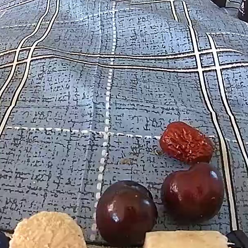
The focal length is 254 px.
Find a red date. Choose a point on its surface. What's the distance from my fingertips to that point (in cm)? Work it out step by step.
Where the fingertips would meet: pixel (115, 223), depth ≈ 13.1 cm
Red date: pixel (186, 142), depth ≈ 12.8 cm
Ahead = object depth − fingertip depth = 12.8 − 13.1 = -0.3 cm
Right of the fingertips ≈ 3.7 cm
Down from the fingertips ≈ -4.3 cm
Straight-line distance = √(ahead² + right² + down²) = √((-0.3)² + 3.7² + (-4.3)²) = 5.7 cm
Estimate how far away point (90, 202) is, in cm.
12.1
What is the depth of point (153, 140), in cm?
14.6
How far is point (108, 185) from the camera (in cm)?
12.7
